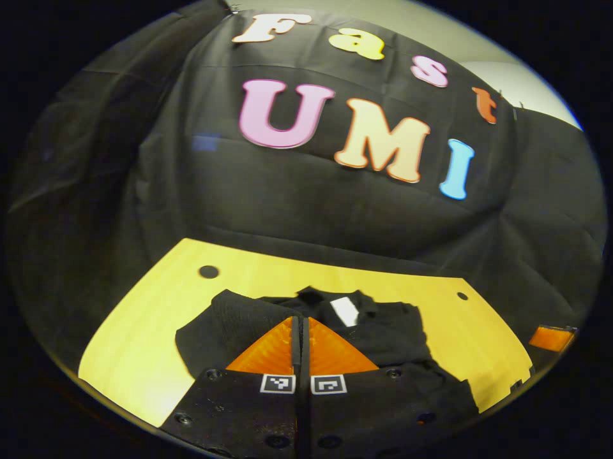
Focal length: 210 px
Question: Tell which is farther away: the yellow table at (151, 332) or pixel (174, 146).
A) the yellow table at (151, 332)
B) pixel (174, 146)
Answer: B)

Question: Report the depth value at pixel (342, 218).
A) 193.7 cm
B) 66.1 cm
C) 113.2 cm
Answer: B)

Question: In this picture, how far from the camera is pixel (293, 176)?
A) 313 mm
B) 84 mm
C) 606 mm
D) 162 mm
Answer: C)

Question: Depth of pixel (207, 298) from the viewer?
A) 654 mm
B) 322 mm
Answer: B)

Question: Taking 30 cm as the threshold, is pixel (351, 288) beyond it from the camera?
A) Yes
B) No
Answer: A)

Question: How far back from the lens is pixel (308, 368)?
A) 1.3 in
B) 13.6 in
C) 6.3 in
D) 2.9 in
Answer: D)

